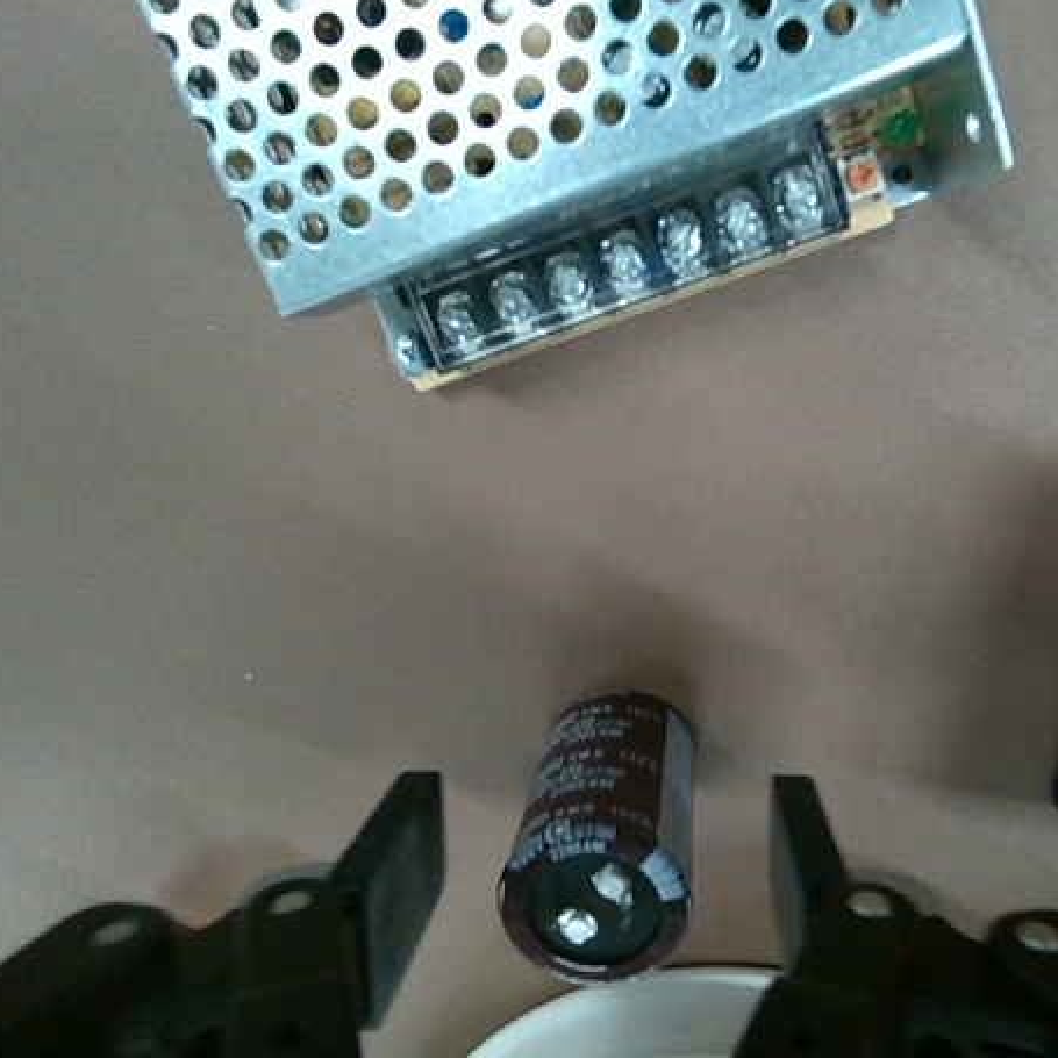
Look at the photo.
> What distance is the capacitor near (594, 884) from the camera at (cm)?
About 13.5 centimetres from the camera.
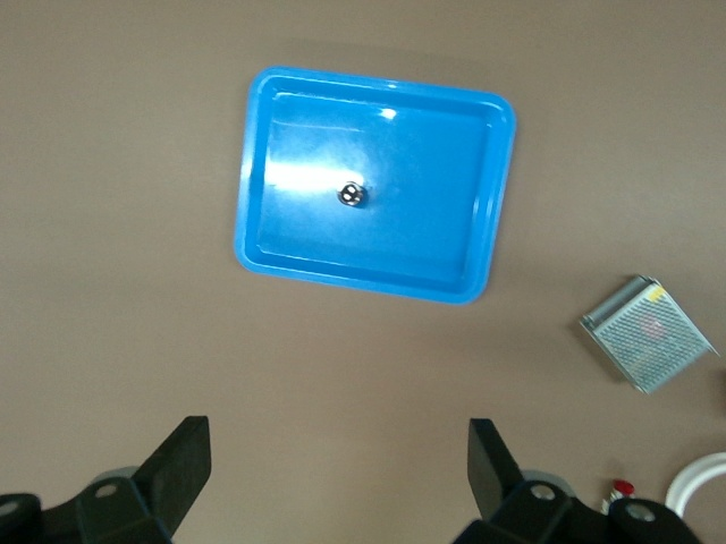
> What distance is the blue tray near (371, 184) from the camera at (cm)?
About 58.5 centimetres from the camera.
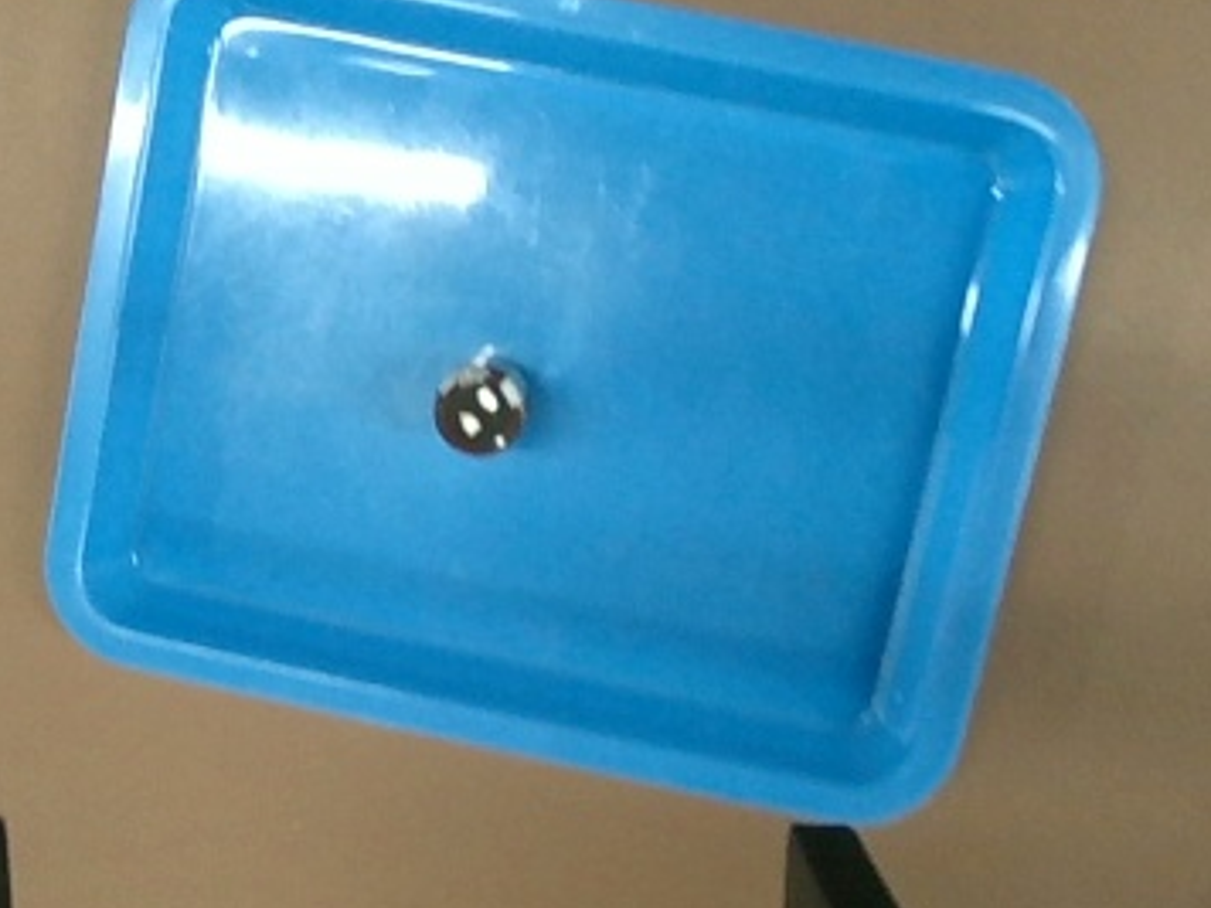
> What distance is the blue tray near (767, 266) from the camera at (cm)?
About 47.5 centimetres from the camera.
